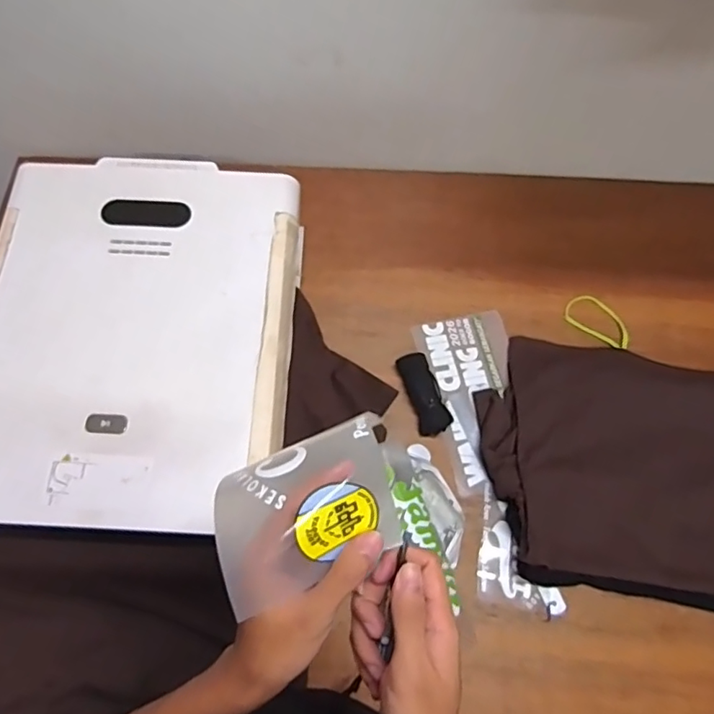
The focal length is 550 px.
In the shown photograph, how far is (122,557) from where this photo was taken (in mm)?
670

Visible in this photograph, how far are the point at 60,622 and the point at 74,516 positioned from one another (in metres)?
0.176

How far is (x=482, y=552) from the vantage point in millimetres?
774

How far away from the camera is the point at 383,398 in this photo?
0.850 meters

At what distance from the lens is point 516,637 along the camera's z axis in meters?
0.731

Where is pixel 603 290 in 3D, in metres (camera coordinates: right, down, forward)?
(0.407, -0.105, 0.971)

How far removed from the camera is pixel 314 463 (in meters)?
0.330

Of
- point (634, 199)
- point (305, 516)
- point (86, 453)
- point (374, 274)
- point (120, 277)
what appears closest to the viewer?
point (305, 516)

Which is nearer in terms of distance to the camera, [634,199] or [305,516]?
[305,516]

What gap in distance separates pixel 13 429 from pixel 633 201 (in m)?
1.099

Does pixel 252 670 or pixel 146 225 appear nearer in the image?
pixel 252 670

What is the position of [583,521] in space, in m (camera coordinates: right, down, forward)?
(0.312, 0.235, 0.784)

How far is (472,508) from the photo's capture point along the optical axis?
2.605ft

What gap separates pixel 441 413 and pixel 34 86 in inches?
56.43

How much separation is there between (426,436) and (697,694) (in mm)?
478

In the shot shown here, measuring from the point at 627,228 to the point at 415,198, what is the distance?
38.1 centimetres

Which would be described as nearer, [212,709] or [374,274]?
[212,709]

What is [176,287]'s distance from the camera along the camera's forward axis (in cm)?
70.6

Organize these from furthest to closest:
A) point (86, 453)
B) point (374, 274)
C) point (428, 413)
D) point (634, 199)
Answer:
point (634, 199) → point (374, 274) → point (428, 413) → point (86, 453)

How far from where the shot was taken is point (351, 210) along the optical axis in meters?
1.024

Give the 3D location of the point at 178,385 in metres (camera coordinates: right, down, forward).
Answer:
(-0.222, 0.038, 0.657)

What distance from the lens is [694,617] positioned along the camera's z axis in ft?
2.501

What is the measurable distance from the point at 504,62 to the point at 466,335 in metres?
0.468
